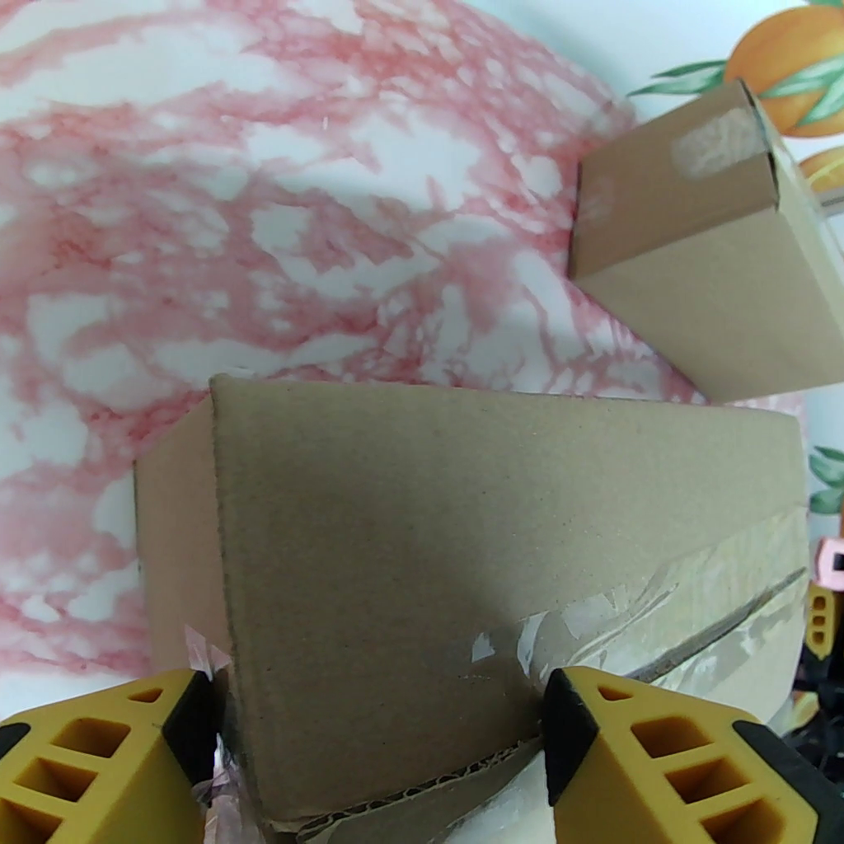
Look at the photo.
Q1. How far should you strafe to line up with the box at 705,241? (Unit: mm)
A1. right by 205 mm

Q2. remaining fingertip advance to the box at 705,241? (Unit: mm)
A2. approximately 215 mm

Q3. What is the up/down distance the TCP must travel in the tool frame to align with the box at 705,241? (Unit: mm)
A3. up by 56 mm

